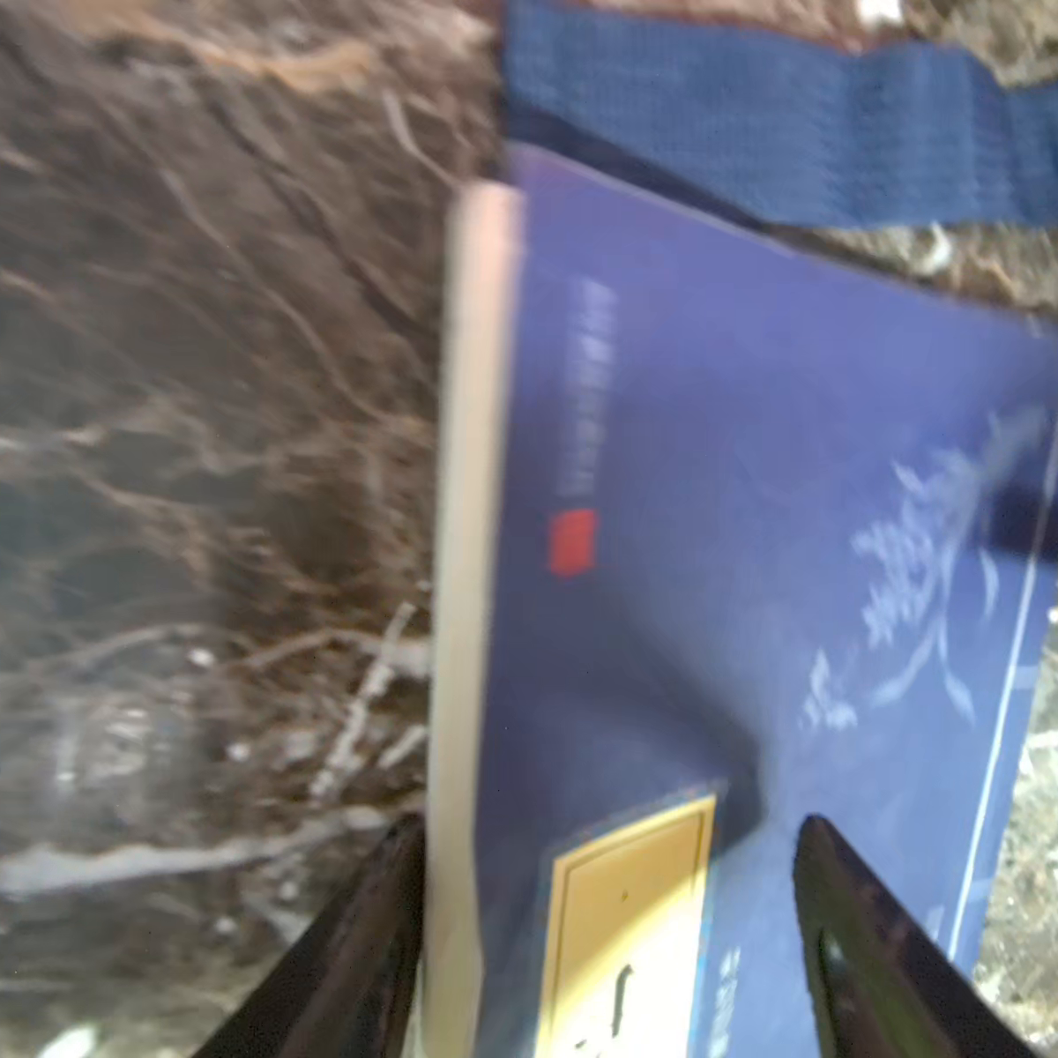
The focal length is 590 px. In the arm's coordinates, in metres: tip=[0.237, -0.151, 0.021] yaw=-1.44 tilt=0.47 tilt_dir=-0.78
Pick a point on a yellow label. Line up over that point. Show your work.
Yellow label: at (624, 931)
Spot straight below the gripper: (591, 837)
Error right in the picture: about 0.006 m
Error up in the picture: about -0.018 m
Picture right, in the arm's axes = (cos(yaw), sin(yaw)) = (cos(-1.44), sin(-1.44)) = (0.130, -0.991)
Picture up, in the arm's axes = (-sin(yaw), cos(yaw)) = (0.991, 0.130)
Move = error right * picture right + error up * picture up = 0.006 * (0.130, -0.991) + (-0.018) * (0.991, 0.130) = (-0.017, -0.008) m
Goal = tip + move = (0.237, -0.151) + (-0.017, -0.008) = (0.220, -0.159) m
Length of the move = sqrt((-0.017)^2 + (-0.008)^2) = 0.019 m
Already lined up (within 0.02 m)? 0.019 < 0.02, so yes
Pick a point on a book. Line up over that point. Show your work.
Book: at (759, 450)
Spot straight below the gripper: (591, 837)
Error right in the picture: about 0.032 m
Error up in the picture: about 0.059 m
Picture right, in the arm's axes = (cos(yaw), sin(yaw)) = (cos(-1.44), sin(-1.44)) = (0.130, -0.991)
Picture up, in the arm's axes = (-sin(yaw), cos(yaw)) = (0.991, 0.130)
Move = error right * picture right + error up * picture up = 0.032 * (0.130, -0.991) + 0.059 * (0.991, 0.130) = (0.063, -0.024) m
Goal = tip + move = (0.237, -0.151) + (0.063, -0.024) = (0.300, -0.175) m
Length of the move = sqrt(0.063^2 + (-0.024)^2) = 0.067 m
Already lined up (within 0.02 m)? 0.067 >= 0.02, so no
